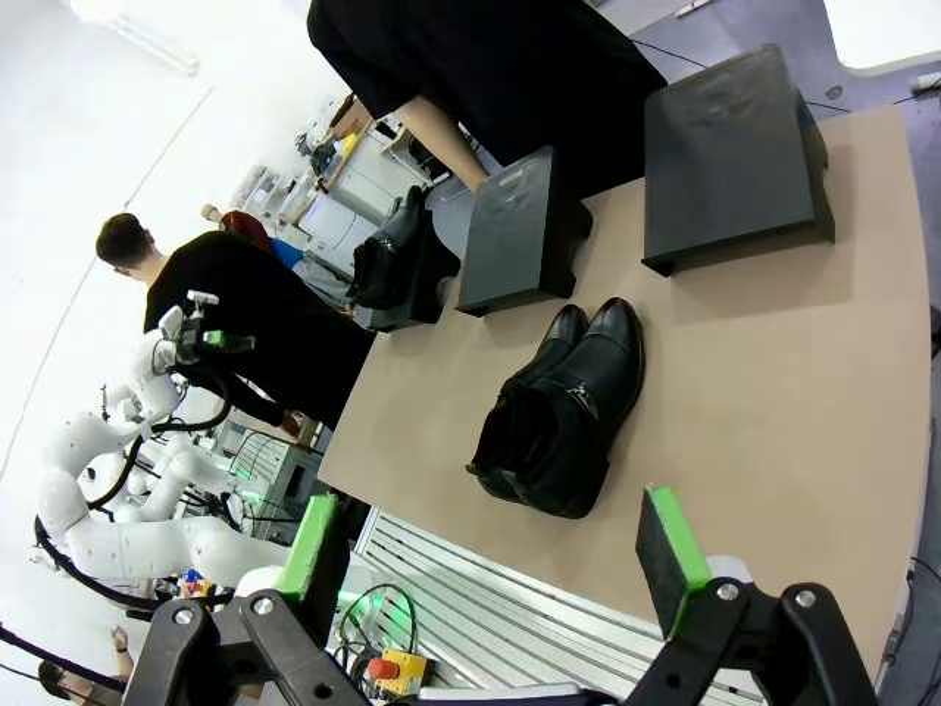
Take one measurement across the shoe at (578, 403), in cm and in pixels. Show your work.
True size ≈ 11.4 cm
Edges: (530, 384), (623, 422)
Apparent size = √((623 - 530)² + (422 - 384)²) = 100 px
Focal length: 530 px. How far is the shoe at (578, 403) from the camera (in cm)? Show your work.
Distance = focal length · true size / apparent size = 530 · 11.4 / 100 = 60.4 cm
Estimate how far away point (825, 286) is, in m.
0.441
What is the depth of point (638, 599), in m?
0.457
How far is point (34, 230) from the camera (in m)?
3.686
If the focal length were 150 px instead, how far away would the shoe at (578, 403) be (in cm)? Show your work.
Distance = focal length · true size / apparent size = 150 · 11.4 / 100 = 17.1 cm
